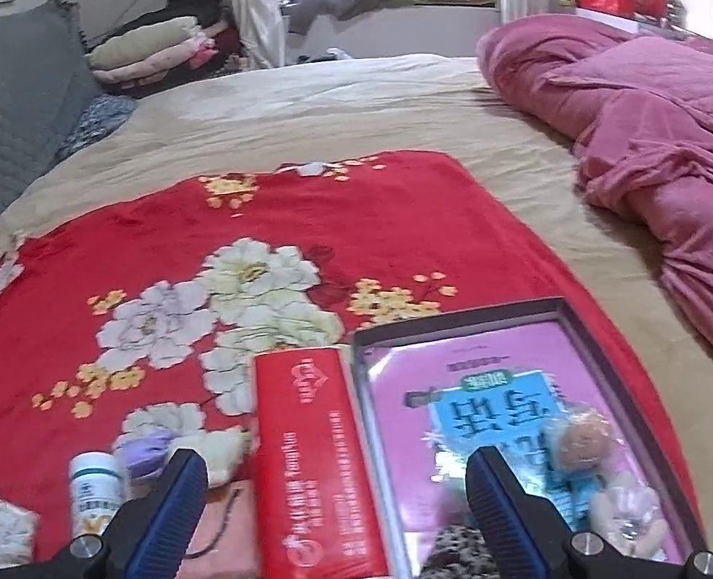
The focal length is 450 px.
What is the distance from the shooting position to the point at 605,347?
1.313 ft

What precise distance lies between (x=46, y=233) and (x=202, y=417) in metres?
0.642

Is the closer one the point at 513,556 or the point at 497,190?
the point at 513,556

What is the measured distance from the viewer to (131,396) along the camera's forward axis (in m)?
0.405

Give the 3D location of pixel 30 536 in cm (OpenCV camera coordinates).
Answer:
(-27.1, 19.7, 25.5)

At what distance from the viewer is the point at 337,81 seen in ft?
4.509

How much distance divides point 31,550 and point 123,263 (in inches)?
17.28

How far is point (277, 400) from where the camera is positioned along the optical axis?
29.2 cm

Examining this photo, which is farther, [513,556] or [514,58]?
[514,58]

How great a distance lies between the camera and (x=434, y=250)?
1.839 ft

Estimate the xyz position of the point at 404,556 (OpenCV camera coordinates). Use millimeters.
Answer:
(36, 186, 275)

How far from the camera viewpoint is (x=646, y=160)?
50.6cm

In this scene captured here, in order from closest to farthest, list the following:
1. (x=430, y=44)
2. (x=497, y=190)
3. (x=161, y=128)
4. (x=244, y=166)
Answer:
(x=497, y=190) < (x=244, y=166) < (x=161, y=128) < (x=430, y=44)

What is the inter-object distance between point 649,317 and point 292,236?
47.1 centimetres

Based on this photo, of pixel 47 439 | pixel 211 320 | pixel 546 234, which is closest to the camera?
pixel 47 439

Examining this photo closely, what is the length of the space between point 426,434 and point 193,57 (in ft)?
6.246

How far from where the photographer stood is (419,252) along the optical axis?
560mm

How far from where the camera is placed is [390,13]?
254.2cm

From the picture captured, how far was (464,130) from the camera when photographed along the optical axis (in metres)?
0.926

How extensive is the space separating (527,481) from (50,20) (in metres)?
2.089

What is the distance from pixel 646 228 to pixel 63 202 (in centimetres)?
113.5

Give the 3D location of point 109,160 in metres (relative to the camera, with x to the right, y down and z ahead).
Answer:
(-0.635, -0.352, 1.013)

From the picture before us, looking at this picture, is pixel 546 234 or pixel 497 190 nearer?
pixel 546 234
